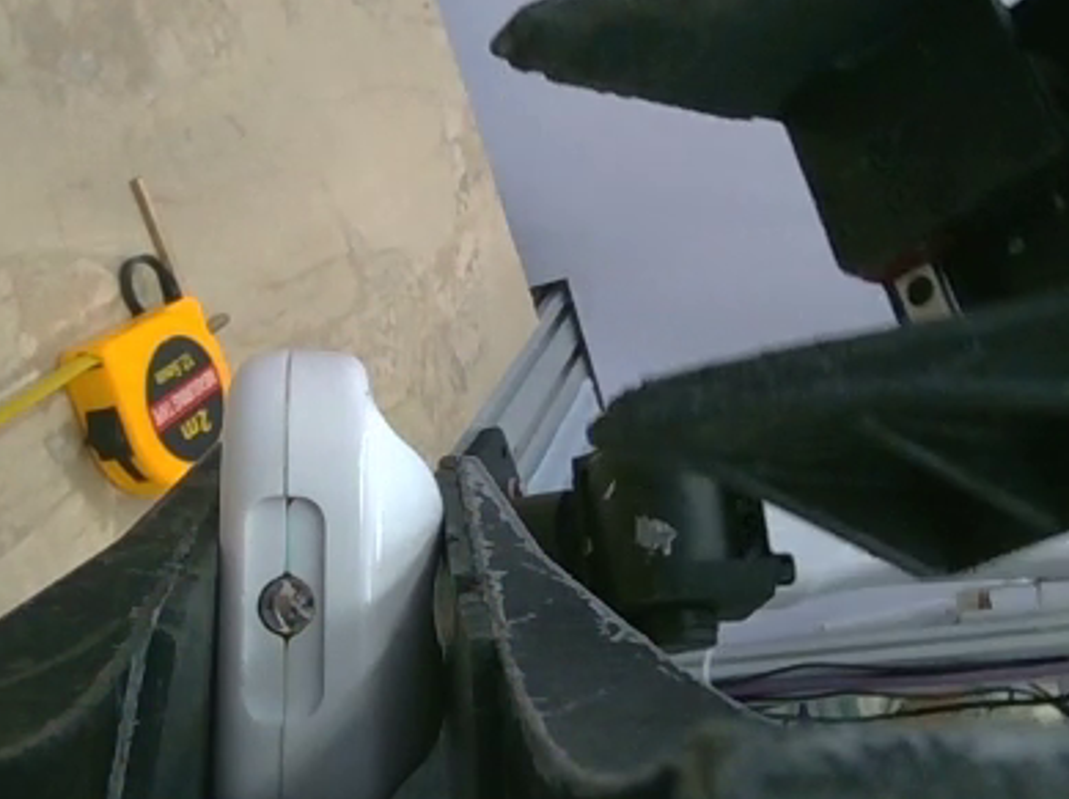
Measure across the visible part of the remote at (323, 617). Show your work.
Real span ~ 1.6 cm
Edges: (218, 614), (429, 621)
Span in pixels = sqrt((429 - 218)**2 + (621 - 614)**2) = 211 px
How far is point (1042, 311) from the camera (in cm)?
16.5
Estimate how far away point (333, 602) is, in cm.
9.9
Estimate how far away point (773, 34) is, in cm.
21.8
